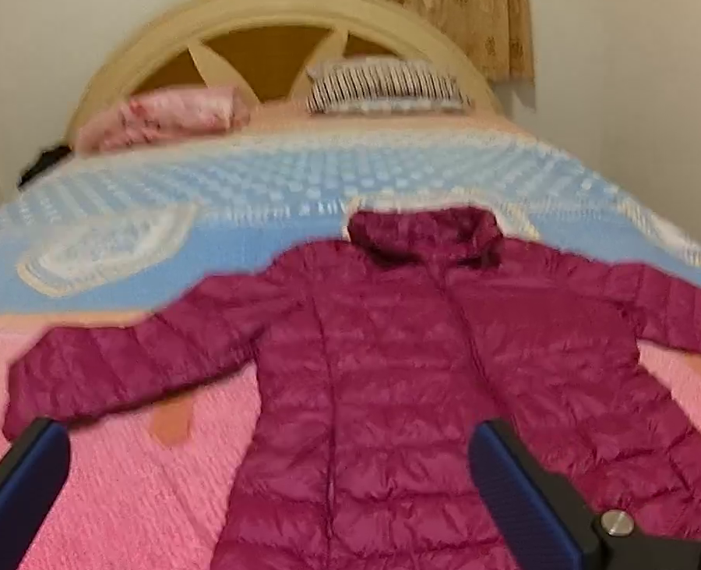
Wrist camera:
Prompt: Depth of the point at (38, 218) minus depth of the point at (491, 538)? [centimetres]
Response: Approx. 61.5 cm.

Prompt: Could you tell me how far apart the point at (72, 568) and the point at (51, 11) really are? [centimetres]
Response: Approx. 232.5 cm.

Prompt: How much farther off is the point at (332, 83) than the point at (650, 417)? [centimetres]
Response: Approx. 129.3 cm.

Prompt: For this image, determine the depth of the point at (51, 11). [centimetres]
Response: Approx. 162.8 cm.

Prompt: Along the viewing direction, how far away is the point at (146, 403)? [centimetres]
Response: Approx. 43.5 cm.

